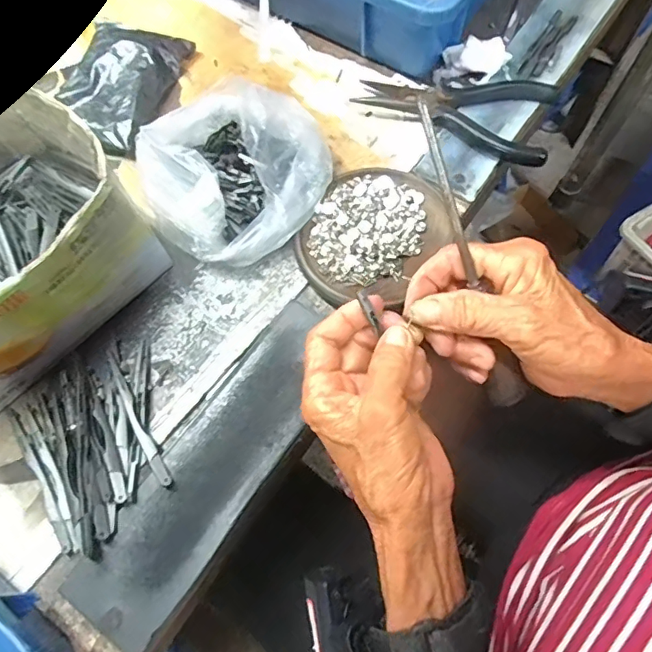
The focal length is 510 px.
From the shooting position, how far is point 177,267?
370 mm

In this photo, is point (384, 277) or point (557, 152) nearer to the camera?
point (384, 277)

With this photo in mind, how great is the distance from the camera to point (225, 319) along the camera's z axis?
0.350m

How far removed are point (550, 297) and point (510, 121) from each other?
0.206m

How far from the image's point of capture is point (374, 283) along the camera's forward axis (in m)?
0.350

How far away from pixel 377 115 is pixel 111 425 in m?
0.309

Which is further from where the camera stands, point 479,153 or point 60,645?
point 479,153

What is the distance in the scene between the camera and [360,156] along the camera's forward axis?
1.333ft

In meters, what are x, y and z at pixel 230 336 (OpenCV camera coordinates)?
(-0.065, 0.007, 0.345)

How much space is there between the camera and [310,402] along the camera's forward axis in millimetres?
266

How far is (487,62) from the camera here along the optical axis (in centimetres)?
41.4

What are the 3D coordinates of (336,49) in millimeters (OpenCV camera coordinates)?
(9, -242, 447)

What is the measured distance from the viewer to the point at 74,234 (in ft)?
0.896

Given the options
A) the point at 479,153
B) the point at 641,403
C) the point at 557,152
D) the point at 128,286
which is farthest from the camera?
the point at 557,152

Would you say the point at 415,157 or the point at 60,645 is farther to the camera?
the point at 415,157

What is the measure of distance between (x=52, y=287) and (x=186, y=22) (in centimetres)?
32.1

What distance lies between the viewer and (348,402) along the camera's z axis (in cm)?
26.4

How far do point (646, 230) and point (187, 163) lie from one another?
746mm

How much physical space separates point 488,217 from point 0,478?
2.614ft

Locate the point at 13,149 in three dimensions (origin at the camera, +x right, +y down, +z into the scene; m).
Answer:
(-0.218, -0.123, 0.357)

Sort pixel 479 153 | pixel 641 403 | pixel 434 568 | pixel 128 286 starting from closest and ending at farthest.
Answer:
1. pixel 434 568
2. pixel 641 403
3. pixel 128 286
4. pixel 479 153

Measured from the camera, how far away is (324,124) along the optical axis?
1.363 ft
